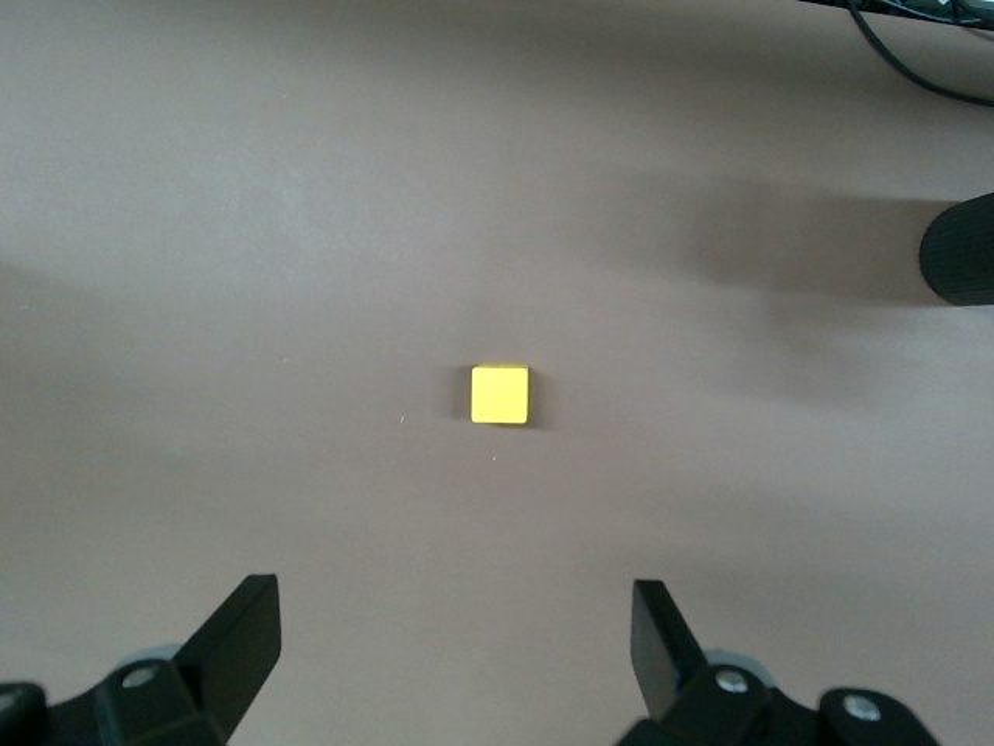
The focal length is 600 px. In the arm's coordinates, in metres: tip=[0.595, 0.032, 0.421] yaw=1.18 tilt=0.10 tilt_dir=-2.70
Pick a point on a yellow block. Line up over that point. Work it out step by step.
Yellow block: at (499, 397)
Spot straight below the gripper: (515, 421)
Offset right in the picture: about -0.015 m
Offset up in the picture: about 0.022 m
Picture right, in the arm's axes = (cos(yaw), sin(yaw)) = (cos(1.18), sin(1.18)) = (0.381, 0.925)
Picture up, in the arm's axes = (-sin(yaw), cos(yaw)) = (-0.925, 0.381)
Move = offset right * picture right + offset up * picture up = -0.015 * (0.381, 0.925) + 0.022 * (-0.925, 0.381) = (-0.026, -0.005) m
Target = tip + move = (0.595, 0.032) + (-0.026, -0.005) = (0.569, 0.027) m
Length of the move = sqrt((-0.026)^2 + (-0.005)^2) = 0.026 m
Lined up to begin with (within 0.02 m)? 0.026 >= 0.02, so no
